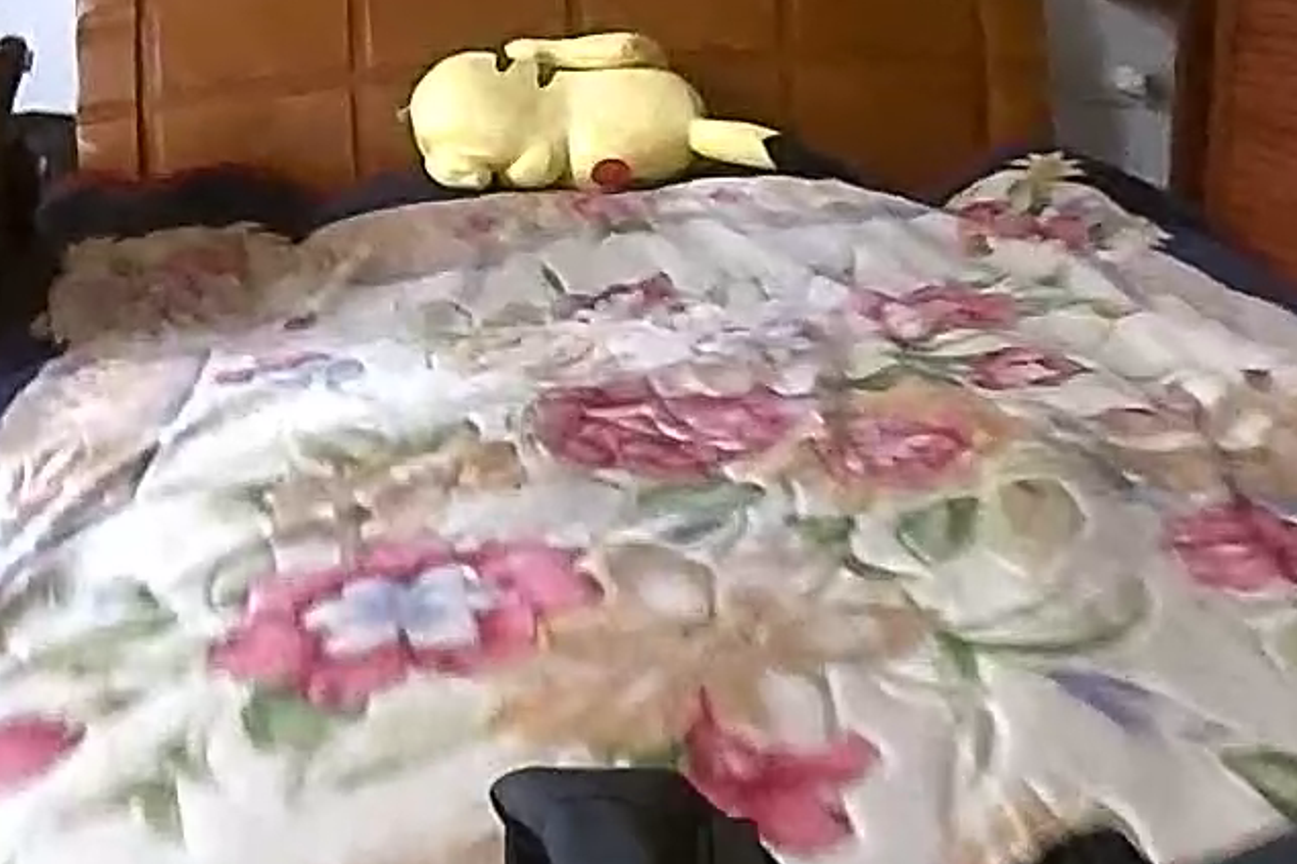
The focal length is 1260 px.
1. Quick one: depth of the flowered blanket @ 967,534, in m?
Its depth is about 0.710 meters.
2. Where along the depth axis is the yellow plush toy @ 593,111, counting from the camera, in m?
Depth: 1.472 meters.
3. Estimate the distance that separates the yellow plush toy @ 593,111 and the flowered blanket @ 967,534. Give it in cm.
Just about 96.0 centimeters.
